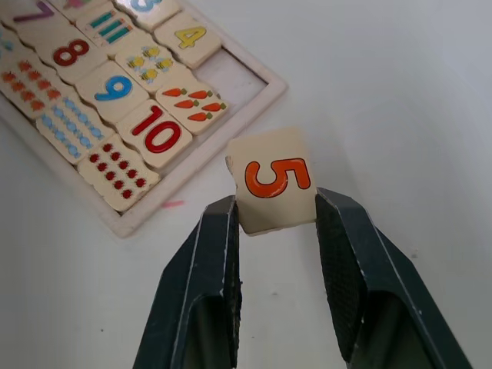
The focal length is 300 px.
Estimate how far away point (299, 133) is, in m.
0.105
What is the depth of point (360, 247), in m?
0.067
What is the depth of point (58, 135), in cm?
15.7
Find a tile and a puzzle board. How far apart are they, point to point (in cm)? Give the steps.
Tile: pixel (113, 168), depth ≈ 15.4 cm
Puzzle board: pixel (236, 88), depth ≈ 17.7 cm
Offset in the image plane ≈ 7.9 cm
Depth offset = 17.7 − 15.4 = 2.3 cm
Total distance = √(offset in the image plane² + depth offset²) = √(7.9² + 2.3²) = 8.2 cm
